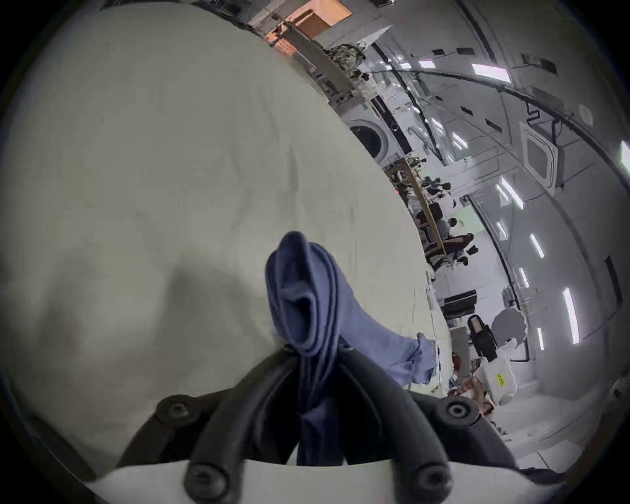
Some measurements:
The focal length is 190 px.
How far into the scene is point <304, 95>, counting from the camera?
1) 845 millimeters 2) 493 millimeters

2

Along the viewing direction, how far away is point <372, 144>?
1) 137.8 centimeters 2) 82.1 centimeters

1

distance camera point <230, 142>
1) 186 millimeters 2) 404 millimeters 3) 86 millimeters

1

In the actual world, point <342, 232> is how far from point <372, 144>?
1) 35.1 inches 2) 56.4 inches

2

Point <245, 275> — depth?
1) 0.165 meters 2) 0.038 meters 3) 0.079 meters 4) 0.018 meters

1

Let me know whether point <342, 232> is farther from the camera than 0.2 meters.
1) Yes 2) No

1

